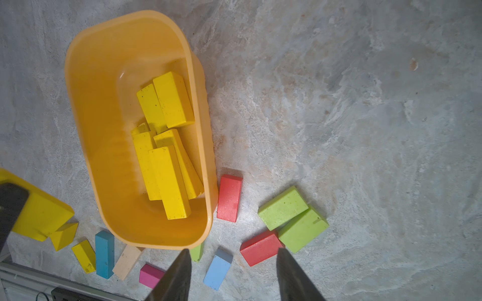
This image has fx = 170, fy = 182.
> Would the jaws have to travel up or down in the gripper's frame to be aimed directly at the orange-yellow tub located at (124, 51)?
up
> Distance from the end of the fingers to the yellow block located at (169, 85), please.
approx. 189 mm
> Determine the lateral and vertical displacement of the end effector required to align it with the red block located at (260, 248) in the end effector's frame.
34 mm right; 130 mm down
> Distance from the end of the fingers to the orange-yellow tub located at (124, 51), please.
approx. 256 mm
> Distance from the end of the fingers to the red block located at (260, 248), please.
approx. 167 mm
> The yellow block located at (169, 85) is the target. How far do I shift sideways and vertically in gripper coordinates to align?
81 mm left; 69 mm up
